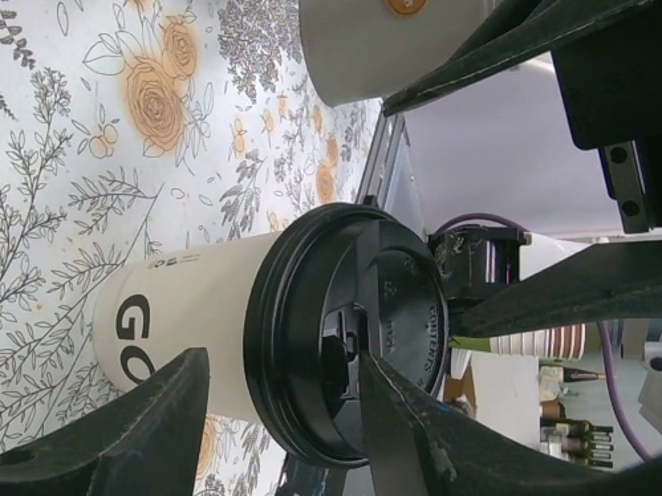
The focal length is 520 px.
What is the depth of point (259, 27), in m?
0.35
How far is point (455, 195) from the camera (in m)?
0.78
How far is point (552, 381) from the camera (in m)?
2.58
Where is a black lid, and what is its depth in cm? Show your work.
Pixel: (346, 281)
Edges: (345, 204), (345, 466)
Apparent size = 466 - 204 = 262 px
True size ≈ 8.3 cm
Distance = focal length · true size / apparent size = 520 · 8.3 / 262 = 16.5 cm
